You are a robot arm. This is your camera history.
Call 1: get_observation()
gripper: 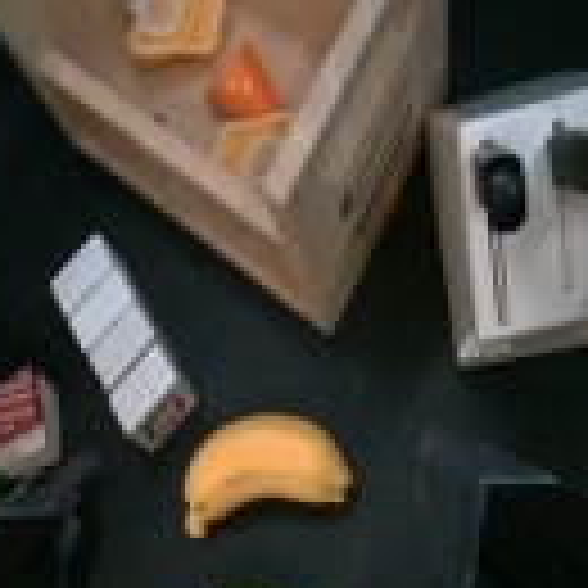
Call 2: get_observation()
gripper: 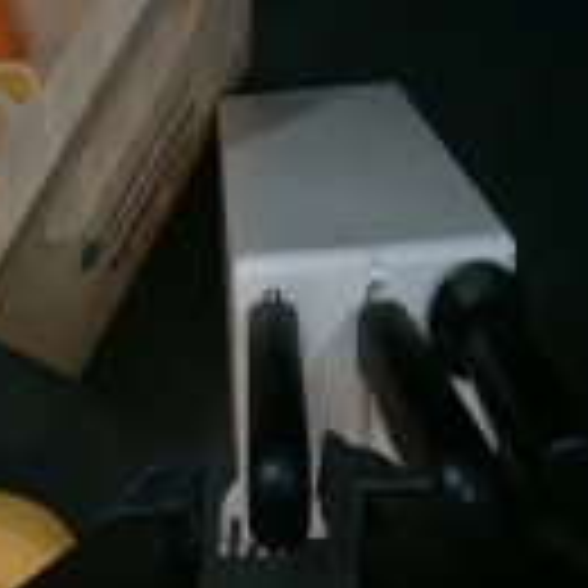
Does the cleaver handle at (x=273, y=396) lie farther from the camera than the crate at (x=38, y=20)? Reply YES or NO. NO
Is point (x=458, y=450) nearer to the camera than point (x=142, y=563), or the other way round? point (x=142, y=563)
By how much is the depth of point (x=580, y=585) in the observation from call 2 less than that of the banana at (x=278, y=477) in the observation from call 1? 28.1 centimetres
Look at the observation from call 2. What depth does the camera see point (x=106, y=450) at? roughly 29.8 centimetres
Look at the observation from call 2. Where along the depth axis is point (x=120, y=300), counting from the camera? roughly 30.5 centimetres
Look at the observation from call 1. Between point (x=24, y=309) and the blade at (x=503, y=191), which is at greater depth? point (x=24, y=309)
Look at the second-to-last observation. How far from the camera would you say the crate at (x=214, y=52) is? roughly 46.1 centimetres
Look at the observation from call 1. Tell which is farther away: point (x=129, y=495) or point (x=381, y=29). point (x=129, y=495)
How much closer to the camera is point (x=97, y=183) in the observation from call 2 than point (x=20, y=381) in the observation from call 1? 18.3 centimetres
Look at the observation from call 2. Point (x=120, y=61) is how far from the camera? roughly 19.4 centimetres
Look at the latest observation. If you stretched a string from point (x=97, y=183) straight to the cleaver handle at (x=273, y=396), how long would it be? roughly 10.4 centimetres
